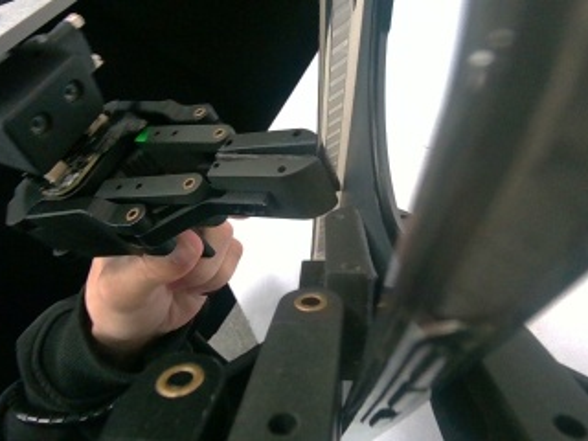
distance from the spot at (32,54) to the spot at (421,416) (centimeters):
23.0
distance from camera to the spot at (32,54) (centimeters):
15.1
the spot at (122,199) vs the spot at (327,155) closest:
spot at (327,155)
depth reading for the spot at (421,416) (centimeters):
19.8
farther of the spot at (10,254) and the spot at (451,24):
spot at (10,254)
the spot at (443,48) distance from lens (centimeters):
29.9
